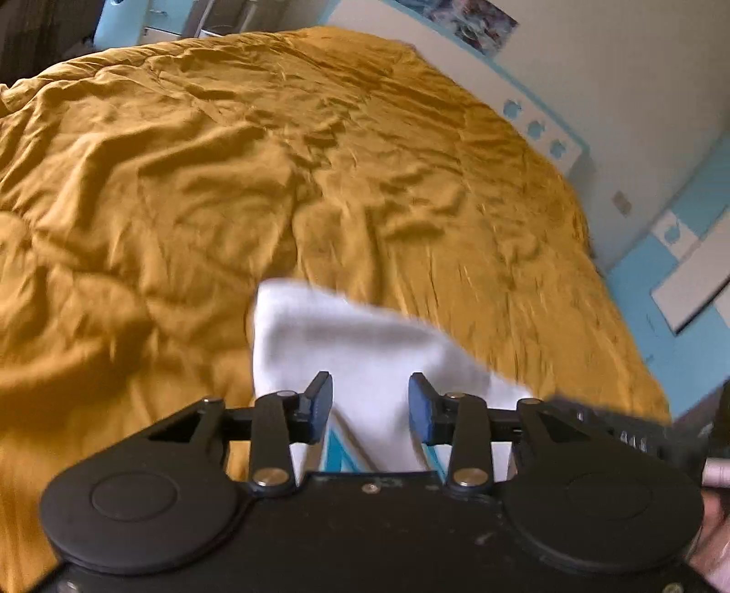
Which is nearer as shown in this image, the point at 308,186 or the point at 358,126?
the point at 308,186

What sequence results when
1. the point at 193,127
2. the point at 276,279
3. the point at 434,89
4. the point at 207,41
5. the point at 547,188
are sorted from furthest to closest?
1. the point at 547,188
2. the point at 434,89
3. the point at 207,41
4. the point at 193,127
5. the point at 276,279

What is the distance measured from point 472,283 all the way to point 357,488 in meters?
0.364

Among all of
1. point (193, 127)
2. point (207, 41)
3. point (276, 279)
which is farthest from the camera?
point (207, 41)

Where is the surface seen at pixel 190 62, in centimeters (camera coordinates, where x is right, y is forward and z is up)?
(-28.5, 38.8, 38.0)

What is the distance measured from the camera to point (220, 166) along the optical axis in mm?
264

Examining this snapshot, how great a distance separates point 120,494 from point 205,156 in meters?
0.291

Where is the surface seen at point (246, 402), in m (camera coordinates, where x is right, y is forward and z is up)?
(-0.065, 0.166, -0.053)

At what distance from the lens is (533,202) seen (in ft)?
3.843

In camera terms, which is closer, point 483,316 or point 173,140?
point 173,140

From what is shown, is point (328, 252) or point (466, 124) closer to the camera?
point (328, 252)

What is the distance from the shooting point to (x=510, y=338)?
1.200 ft

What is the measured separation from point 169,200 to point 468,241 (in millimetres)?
392

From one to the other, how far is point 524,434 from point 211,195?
0.848 ft

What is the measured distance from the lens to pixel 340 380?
194 mm

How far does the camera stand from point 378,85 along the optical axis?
974 mm

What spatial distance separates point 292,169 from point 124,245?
0.193 m

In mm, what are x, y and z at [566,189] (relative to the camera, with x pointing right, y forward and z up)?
(916, 1347, 525)

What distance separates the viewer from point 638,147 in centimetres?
137.8

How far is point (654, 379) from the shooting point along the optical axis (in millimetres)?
685

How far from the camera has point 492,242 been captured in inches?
21.81

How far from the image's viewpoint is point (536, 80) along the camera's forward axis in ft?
4.190

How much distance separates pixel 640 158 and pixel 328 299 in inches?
86.26
